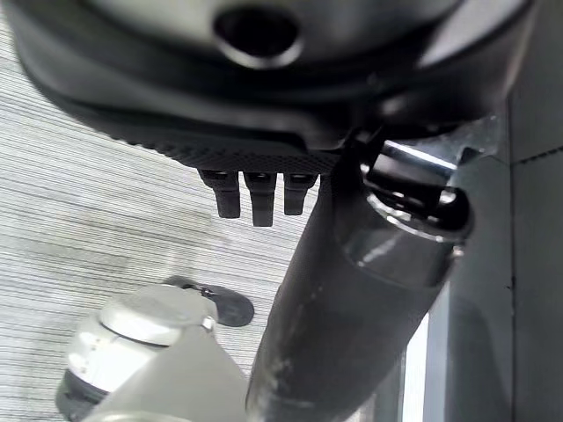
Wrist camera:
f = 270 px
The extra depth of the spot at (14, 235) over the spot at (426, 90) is 41.4cm.
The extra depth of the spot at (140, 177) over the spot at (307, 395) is 46.6cm.
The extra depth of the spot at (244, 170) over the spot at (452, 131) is 2.1cm.
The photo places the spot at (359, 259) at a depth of 6.6cm.
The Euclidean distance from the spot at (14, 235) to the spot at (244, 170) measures 62.0cm.
